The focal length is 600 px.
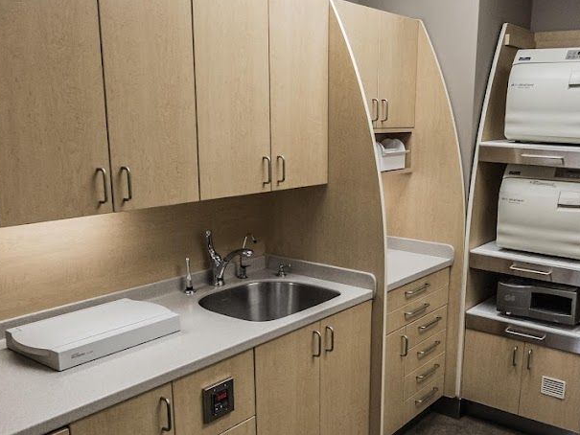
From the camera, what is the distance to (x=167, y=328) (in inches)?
80.9

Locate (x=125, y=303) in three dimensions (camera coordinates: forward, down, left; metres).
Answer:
(2.21, 0.31, 0.57)

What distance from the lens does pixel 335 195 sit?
2.68m

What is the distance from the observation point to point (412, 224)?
330 centimetres

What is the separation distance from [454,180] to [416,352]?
92 centimetres

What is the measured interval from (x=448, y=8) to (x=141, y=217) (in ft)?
6.12

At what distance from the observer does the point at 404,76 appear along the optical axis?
10.2 feet

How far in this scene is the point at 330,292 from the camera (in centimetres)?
263

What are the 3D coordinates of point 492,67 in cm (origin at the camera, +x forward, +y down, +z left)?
(308, -78, -106)

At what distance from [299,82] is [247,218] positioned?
71cm

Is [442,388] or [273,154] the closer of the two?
[273,154]

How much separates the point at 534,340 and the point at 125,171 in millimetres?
2119

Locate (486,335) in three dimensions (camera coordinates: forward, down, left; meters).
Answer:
(3.08, 0.63, -1.05)

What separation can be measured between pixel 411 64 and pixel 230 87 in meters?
1.27

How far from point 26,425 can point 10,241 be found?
75 centimetres

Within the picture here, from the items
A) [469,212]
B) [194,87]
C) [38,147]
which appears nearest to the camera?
[38,147]

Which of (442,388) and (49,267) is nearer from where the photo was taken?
(49,267)

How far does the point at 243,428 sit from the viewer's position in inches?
81.5

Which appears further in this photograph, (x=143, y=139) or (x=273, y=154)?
(x=273, y=154)

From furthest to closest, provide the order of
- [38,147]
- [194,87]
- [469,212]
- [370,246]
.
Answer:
[469,212] → [370,246] → [194,87] → [38,147]

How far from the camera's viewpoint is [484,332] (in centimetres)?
308

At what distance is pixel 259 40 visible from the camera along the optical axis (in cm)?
232

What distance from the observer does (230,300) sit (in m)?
2.67
